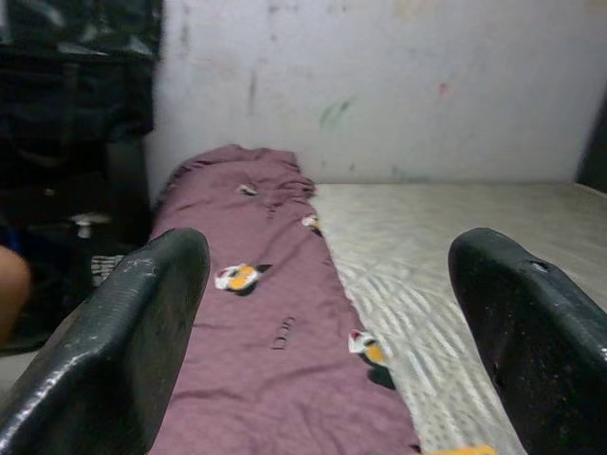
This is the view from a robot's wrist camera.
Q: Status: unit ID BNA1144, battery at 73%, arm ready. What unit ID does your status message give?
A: The unit ID is BNA1144.
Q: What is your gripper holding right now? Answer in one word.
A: Nothing
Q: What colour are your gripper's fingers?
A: Black
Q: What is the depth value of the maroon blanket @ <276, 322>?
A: 70.6 centimetres
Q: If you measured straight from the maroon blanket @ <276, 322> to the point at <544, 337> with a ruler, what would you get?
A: 66.6 centimetres
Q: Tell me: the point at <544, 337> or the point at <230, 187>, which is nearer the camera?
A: The point at <544, 337>
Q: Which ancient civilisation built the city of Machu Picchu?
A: Machu Picchu was built by the Inca civilisation.
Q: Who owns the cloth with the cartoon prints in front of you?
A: Can't tell from a photo
